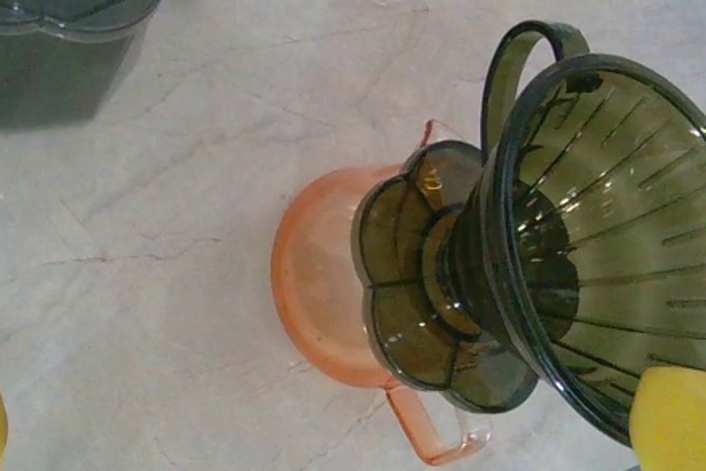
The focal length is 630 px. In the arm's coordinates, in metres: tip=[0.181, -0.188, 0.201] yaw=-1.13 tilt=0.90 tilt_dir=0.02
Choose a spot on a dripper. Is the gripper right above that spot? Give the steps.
Dripper: pixel (626, 244)
Going straight down, the gripper lands at: (100, 393)
Gap right in the picture ≈ 0.142 m
Gap up in the picture ≈ 0.047 m
Picture right, in the arm's axes = (cos(yaw), sin(yaw)) = (cos(-1.13), sin(-1.13)) = (0.427, -0.904)
Picture up, in the arm's axes = (-sin(yaw), cos(yaw)) = (0.904, 0.427)
Move = gap right × picture right + gap up × picture up = 0.142 × (0.427, -0.904) + 0.047 × (0.904, 0.427) = (0.103, -0.108) m
Target = tip + move = (0.181, -0.188) + (0.103, -0.108) = (0.284, -0.296) m
Length of the move = √(0.103² + (-0.108)²) = 0.149 m
Lined up (within 0.02 m)? 0.149 ≥ 0.02, so no
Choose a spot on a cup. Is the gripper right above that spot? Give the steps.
Cup: pixel (319, 300)
Going straight down, the gripper lands at: (100, 393)
Gap right in the picture ≈ 0.094 m
Gap up in the picture ≈ 0.042 m
Picture right, in the arm's axes = (cos(yaw), sin(yaw)) = (cos(-1.13), sin(-1.13)) = (0.427, -0.904)
Picture up, in the arm's axes = (-sin(yaw), cos(yaw)) = (0.904, 0.427)
Move = gap right × picture right + gap up × picture up = 0.094 × (0.427, -0.904) + 0.042 × (0.904, 0.427) = (0.078, -0.067) m
Target = tip + move = (0.181, -0.188) + (0.078, -0.067) = (0.259, -0.255) m
Length of the move = √(0.078² + (-0.067)²) = 0.103 m
Lined up (within 0.02 m)? 0.103 ≥ 0.02, so no
